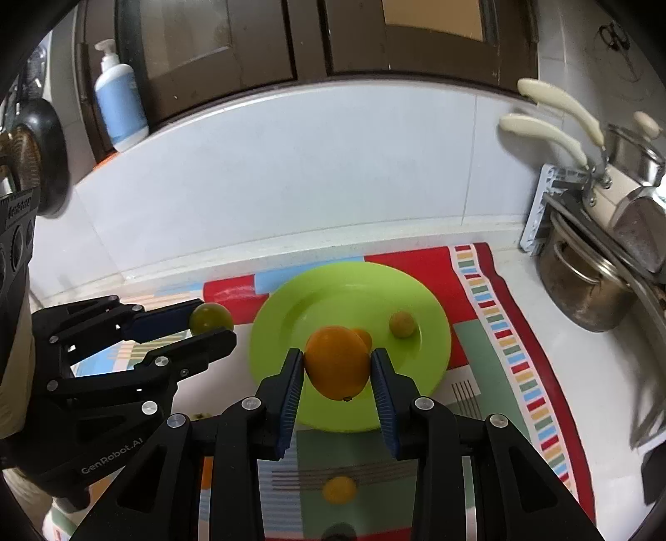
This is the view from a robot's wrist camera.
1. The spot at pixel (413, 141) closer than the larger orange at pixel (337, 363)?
No.
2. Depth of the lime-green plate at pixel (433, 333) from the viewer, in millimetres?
259 millimetres.
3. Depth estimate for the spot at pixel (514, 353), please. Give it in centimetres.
24.0 centimetres.
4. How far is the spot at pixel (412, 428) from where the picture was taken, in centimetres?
6.8 centimetres.
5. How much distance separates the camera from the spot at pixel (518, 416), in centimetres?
18.7 centimetres.
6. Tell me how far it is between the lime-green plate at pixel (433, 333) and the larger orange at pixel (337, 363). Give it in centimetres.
18.3 centimetres.
